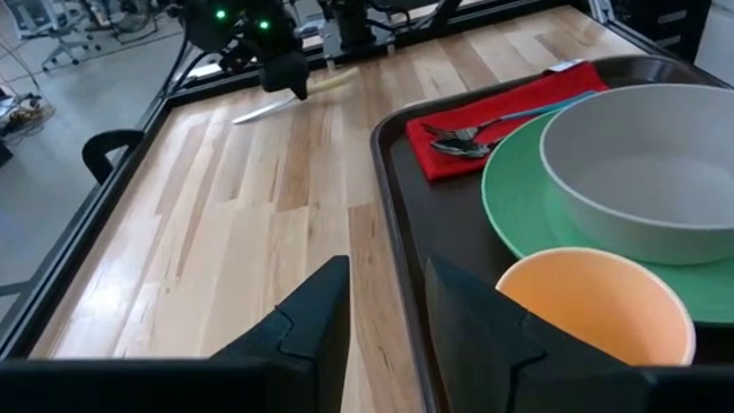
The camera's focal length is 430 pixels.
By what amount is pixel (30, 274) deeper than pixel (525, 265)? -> 1725 millimeters
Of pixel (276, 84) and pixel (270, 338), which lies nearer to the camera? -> pixel (270, 338)
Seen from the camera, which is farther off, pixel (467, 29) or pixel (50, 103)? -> pixel (50, 103)
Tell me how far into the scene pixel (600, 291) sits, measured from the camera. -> 242 millimeters
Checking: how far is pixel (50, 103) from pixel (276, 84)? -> 4398 millimeters
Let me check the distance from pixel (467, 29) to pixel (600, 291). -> 614 millimeters
